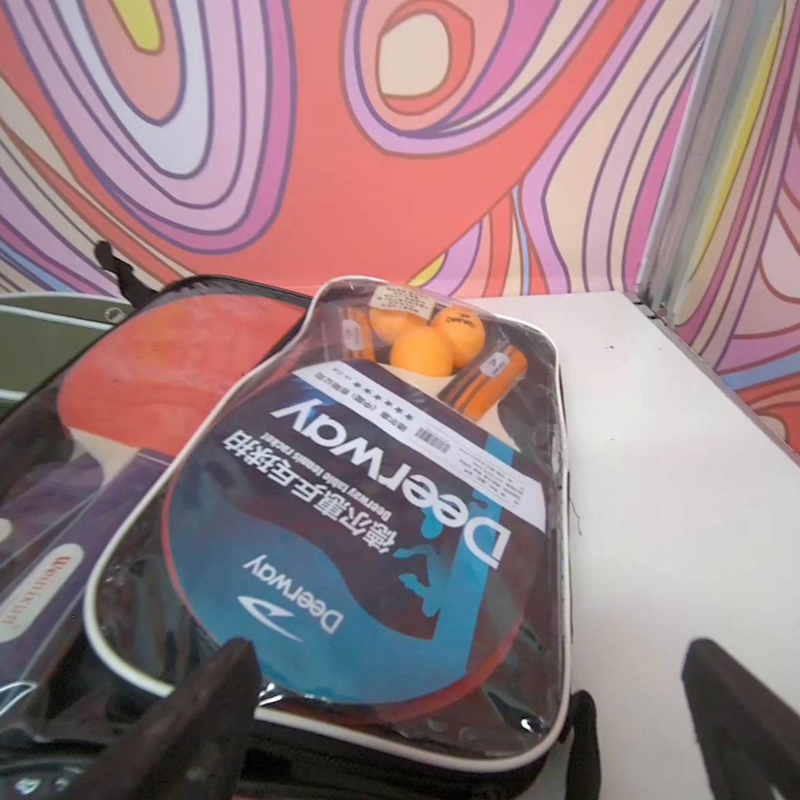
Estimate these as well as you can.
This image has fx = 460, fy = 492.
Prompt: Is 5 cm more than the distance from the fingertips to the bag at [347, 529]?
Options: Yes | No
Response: No

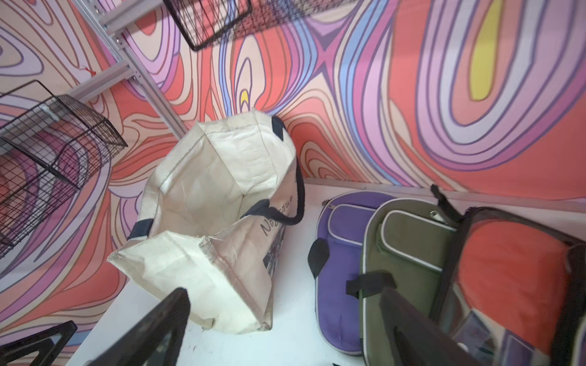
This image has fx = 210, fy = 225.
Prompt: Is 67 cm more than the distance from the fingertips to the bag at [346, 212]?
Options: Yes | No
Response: Yes

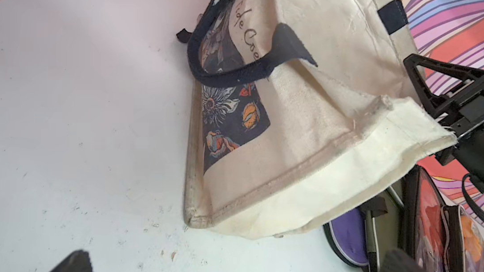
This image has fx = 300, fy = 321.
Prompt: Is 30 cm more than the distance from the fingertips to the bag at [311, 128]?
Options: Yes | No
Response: Yes

